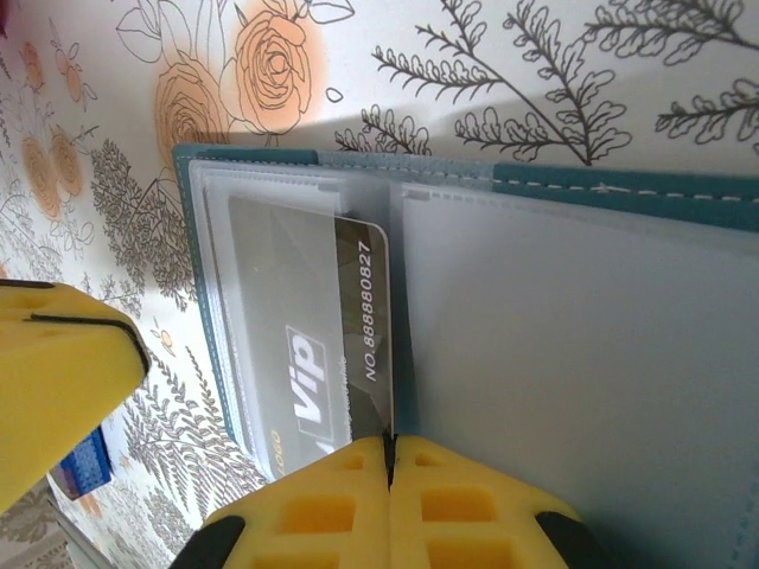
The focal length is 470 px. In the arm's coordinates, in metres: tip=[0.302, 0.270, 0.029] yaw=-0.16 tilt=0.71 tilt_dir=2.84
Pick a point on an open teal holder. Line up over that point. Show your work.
Open teal holder: at (617, 187)
Going straight down, the gripper lands at: (405, 446)
Error right in the image ≈ 0.032 m
Error up in the image ≈ 0.056 m
Image right, in the arm's axes = (cos(yaw), sin(yaw)) = (cos(-0.16), sin(-0.16)) = (0.987, -0.159)
Image up, in the arm's axes = (-sin(yaw), cos(yaw)) = (0.159, 0.987)
Move = error right · image right + error up · image up = 0.032 · (0.987, -0.159) + 0.056 · (0.159, 0.987) = (0.040, 0.050) m
New position = tip + move = (0.302, 0.270) + (0.040, 0.050) = (0.342, 0.320) m
Distance to move = √(0.040² + 0.050²) = 0.064 m
Already lined up (within 0.02 m)? 0.064 ≥ 0.02, so no
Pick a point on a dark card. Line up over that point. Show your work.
Dark card: at (311, 356)
Going straight down, the gripper lands at: (405, 446)
Error right in the image ≈ -0.026 m
Error up in the image ≈ 0.013 m
Image right, in the arm's axes = (cos(yaw), sin(yaw)) = (cos(-0.16), sin(-0.16)) = (0.987, -0.159)
Image up, in the arm's axes = (-sin(yaw), cos(yaw)) = (0.159, 0.987)
Move = error right · image right + error up · image up = -0.026 · (0.987, -0.159) + 0.013 · (0.159, 0.987) = (-0.024, 0.017) m
New position = tip + move = (0.302, 0.270) + (-0.024, 0.017) = (0.278, 0.287) m
Distance to move = √((-0.024)² + 0.017²) = 0.029 m
Already lined up (within 0.02 m)? 0.029 ≥ 0.02, so no
